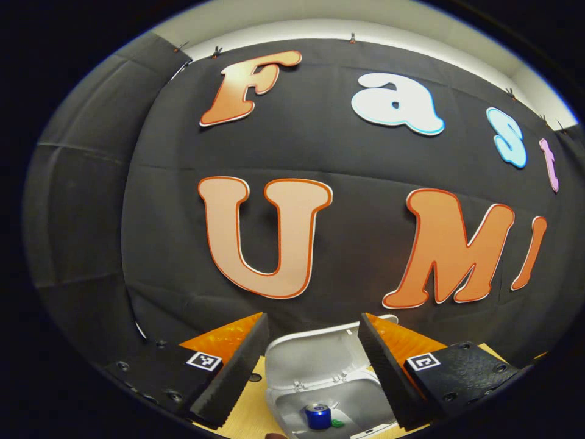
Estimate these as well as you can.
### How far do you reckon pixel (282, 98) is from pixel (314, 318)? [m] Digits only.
0.642

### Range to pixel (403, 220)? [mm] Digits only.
372

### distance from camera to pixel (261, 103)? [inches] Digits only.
16.3

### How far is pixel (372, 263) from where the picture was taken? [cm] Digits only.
39.2

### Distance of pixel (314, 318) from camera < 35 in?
Yes.

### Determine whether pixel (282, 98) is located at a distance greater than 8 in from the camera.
Yes.

